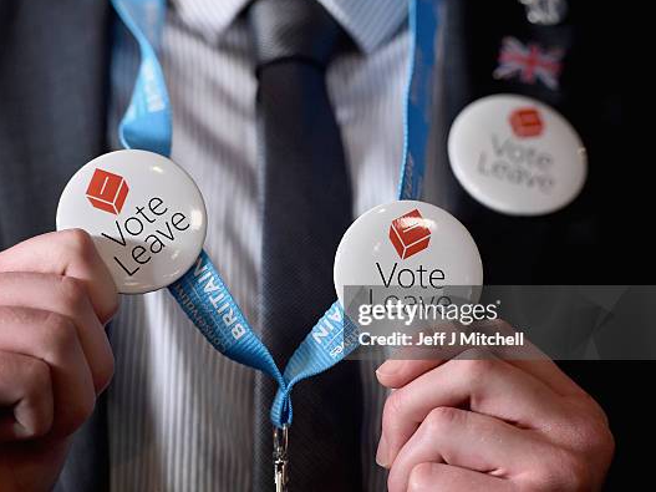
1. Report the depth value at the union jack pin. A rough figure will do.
Somewhere near 551mm.
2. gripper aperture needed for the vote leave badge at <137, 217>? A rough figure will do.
49mm, roughly.
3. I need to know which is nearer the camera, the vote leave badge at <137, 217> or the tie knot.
It looks like the vote leave badge is nearer.
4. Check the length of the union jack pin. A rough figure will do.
It measures roughly 29mm.
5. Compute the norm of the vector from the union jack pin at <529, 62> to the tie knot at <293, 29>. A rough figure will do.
It comes to 117mm.
